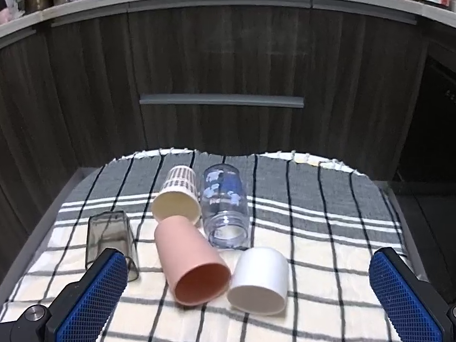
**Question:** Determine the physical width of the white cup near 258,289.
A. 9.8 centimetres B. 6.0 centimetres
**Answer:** B

